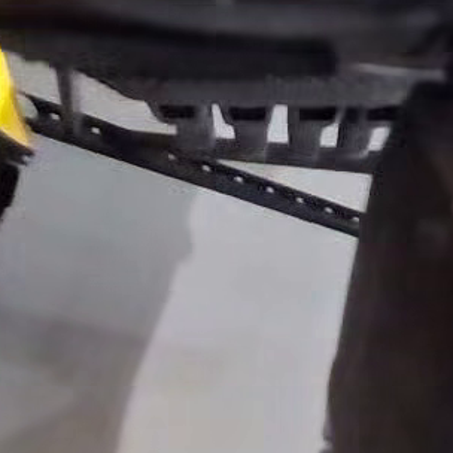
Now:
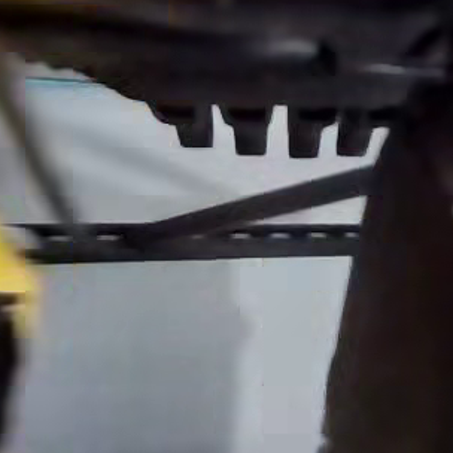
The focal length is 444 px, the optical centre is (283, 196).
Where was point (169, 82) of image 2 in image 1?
on the gripper
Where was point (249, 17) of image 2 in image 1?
on the gripper
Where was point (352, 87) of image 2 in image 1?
on the gripper
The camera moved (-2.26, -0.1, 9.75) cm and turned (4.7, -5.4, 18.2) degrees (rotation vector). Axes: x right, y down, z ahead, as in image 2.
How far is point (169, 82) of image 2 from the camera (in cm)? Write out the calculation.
Match in image 1: it moves with the camera, so can't triangulate
Estimated depth: about 6.6 cm
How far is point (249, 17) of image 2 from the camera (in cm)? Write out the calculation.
Match in image 1: it moves with the camera, so can't triangulate
Estimated depth: about 5.1 cm
